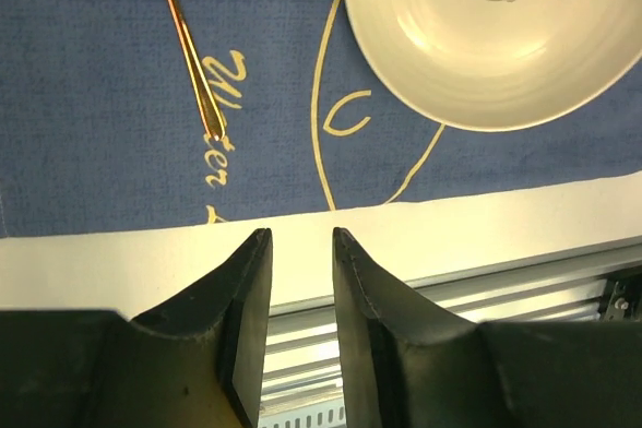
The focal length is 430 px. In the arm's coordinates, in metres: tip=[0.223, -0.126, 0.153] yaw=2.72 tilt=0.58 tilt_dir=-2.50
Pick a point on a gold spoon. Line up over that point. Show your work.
Gold spoon: at (213, 121)
Where the gripper would land: (238, 139)
Gap right in the picture: about -0.015 m
Gap up in the picture: about 0.013 m
Picture right, in the arm's axes = (cos(yaw), sin(yaw)) = (cos(2.72), sin(2.72)) = (-0.912, 0.409)
Picture up, in the arm's axes = (-sin(yaw), cos(yaw)) = (-0.409, -0.912)
Move = gap right * picture right + gap up * picture up = -0.015 * (-0.912, 0.409) + 0.013 * (-0.409, -0.912) = (0.008, -0.018) m
Target = tip + move = (0.223, -0.126) + (0.008, -0.018) = (0.231, -0.144) m
Distance to move = sqrt(0.008^2 + (-0.018)^2) = 0.01970 m
Lined up already (within 0.02 m)? 0.01970 < 0.02, so yes
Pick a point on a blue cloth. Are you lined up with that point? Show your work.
Blue cloth: at (72, 122)
Where the gripper would land: (238, 139)
Gap right in the picture: about -0.094 m
Gap up in the picture: about 0.019 m
Picture right, in the arm's axes = (cos(yaw), sin(yaw)) = (cos(2.72), sin(2.72)) = (-0.912, 0.409)
Picture up, in the arm's axes = (-sin(yaw), cos(yaw)) = (-0.409, -0.912)
Move = gap right * picture right + gap up * picture up = -0.094 * (-0.912, 0.409) + 0.019 * (-0.409, -0.912) = (0.078, -0.056) m
Target = tip + move = (0.223, -0.126) + (0.078, -0.056) = (0.301, -0.182) m
Distance to move = sqrt(0.078^2 + (-0.056)^2) = 0.096 m
Lined up (within 0.02 m)? 0.096 >= 0.02, so no
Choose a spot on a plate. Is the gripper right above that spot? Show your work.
Plate: at (495, 24)
Where the gripper would land: (238, 139)
Gap right in the picture: about 0.168 m
Gap up in the picture: about 0.067 m
Picture right, in the arm's axes = (cos(yaw), sin(yaw)) = (cos(2.72), sin(2.72)) = (-0.912, 0.409)
Picture up, in the arm's axes = (-sin(yaw), cos(yaw)) = (-0.409, -0.912)
Move = gap right * picture right + gap up * picture up = 0.168 * (-0.912, 0.409) + 0.067 * (-0.409, -0.912) = (-0.181, 0.008) m
Target = tip + move = (0.223, -0.126) + (-0.181, 0.008) = (0.042, -0.118) m
Distance to move = sqrt((-0.181)^2 + 0.008^2) = 0.181 m
Lined up (within 0.02 m)? 0.181 >= 0.02, so no
